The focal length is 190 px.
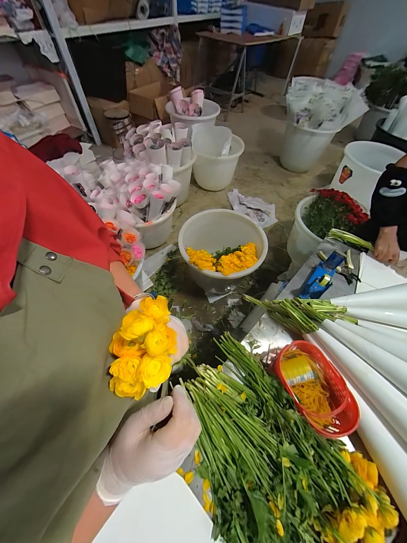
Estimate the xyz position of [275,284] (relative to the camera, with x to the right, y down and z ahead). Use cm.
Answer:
(48.8, 8.8, 129.8)

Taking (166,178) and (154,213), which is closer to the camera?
(154,213)

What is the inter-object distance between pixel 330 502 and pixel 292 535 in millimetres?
104

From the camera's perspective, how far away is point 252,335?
0.63m

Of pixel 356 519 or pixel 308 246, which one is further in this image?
pixel 308 246

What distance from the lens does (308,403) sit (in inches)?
19.49

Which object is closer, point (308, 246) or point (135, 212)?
point (135, 212)

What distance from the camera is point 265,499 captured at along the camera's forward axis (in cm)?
39.0

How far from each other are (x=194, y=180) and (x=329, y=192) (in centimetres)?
139.7

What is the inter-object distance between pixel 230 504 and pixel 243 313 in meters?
1.13

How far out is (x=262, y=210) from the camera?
2130 mm

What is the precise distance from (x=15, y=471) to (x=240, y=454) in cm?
47.9

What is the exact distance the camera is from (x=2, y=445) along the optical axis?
0.12m

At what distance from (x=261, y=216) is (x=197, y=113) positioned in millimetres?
1462

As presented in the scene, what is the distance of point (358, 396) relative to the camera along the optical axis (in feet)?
1.61

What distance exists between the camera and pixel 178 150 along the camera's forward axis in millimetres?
1518

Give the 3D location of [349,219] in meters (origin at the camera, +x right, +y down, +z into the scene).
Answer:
(1.058, -0.378, 1.396)

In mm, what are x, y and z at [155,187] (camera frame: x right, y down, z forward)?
(-320, -561, 1284)

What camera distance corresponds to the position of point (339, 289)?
0.74 metres

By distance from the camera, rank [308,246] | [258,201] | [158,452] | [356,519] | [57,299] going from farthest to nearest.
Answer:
1. [258,201]
2. [308,246]
3. [356,519]
4. [158,452]
5. [57,299]

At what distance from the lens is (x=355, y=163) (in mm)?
1882

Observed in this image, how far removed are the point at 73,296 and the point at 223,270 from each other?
96.9 centimetres

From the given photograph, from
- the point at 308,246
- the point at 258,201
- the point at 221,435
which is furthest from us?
the point at 258,201
